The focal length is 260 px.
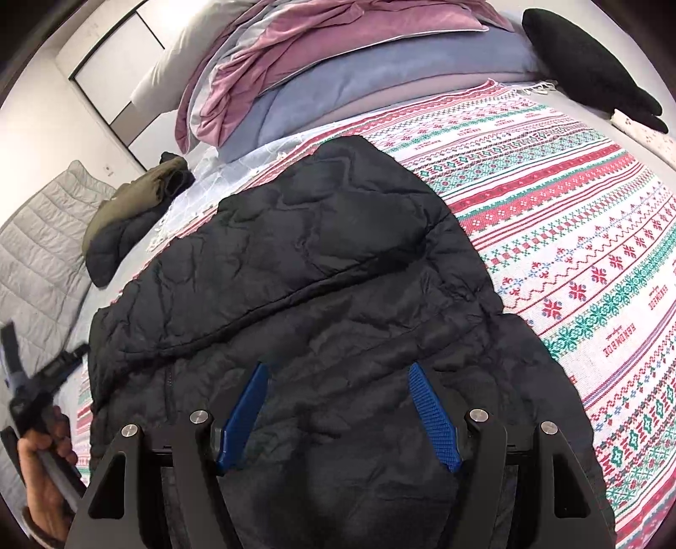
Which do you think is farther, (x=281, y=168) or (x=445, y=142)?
(x=281, y=168)

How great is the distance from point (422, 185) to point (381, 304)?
0.111m

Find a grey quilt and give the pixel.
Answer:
[38, 262]

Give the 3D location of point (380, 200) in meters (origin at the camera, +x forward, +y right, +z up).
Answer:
(0.196, 0.033, 0.074)

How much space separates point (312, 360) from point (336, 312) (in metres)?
0.037

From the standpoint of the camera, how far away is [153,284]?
26.7 cm

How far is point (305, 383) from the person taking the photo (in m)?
0.162

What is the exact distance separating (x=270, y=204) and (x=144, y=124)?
220.0 cm

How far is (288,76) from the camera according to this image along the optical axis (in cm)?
40.2

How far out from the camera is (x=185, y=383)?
0.678 ft

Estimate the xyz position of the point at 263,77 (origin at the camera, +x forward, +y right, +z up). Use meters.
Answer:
(0.387, -0.155, 0.451)

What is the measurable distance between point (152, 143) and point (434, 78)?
7.110ft

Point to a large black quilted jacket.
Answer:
(320,270)

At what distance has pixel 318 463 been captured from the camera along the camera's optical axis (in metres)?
0.123

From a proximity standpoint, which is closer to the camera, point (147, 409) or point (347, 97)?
point (147, 409)

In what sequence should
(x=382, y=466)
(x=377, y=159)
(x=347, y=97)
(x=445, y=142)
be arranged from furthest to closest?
(x=347, y=97), (x=445, y=142), (x=377, y=159), (x=382, y=466)

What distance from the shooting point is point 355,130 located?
15.94 inches

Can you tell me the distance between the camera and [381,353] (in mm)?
151

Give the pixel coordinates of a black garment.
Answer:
[592,68]

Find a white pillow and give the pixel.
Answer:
(168,71)

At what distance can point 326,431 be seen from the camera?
138mm
